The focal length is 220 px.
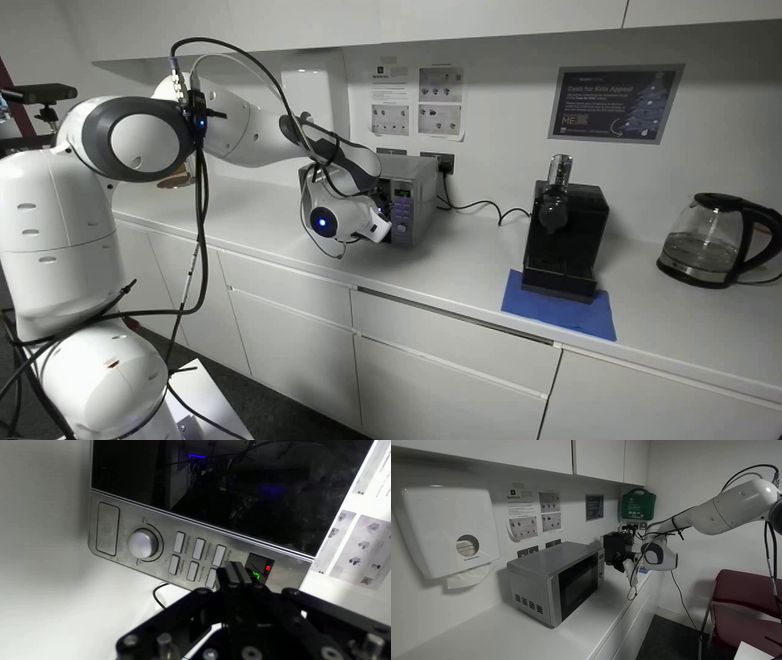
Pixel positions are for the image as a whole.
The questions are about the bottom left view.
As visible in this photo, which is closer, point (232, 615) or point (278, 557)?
point (232, 615)

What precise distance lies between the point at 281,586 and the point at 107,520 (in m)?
0.20

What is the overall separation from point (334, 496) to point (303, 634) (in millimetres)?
136

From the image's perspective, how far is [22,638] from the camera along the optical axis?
0.25 meters

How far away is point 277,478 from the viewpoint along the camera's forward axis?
186mm

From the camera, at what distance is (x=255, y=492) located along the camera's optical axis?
0.640ft

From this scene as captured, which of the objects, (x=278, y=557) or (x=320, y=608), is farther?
(x=278, y=557)

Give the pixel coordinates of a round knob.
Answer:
(142,544)

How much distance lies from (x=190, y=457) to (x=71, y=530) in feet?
0.55

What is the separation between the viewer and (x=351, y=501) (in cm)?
51.0

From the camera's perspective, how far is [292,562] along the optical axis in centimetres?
20.4

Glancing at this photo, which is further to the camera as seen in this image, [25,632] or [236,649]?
[25,632]

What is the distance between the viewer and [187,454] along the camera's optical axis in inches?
7.98

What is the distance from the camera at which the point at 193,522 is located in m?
0.22

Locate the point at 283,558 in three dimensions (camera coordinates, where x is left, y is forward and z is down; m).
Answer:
(-0.081, 0.206, 0.007)

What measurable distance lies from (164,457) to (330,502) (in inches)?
5.86

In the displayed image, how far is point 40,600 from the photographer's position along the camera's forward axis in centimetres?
25.3

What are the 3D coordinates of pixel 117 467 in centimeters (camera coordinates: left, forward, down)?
(7.9, 22.7, -8.5)

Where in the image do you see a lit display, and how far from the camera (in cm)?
(259, 565), 21.5 cm
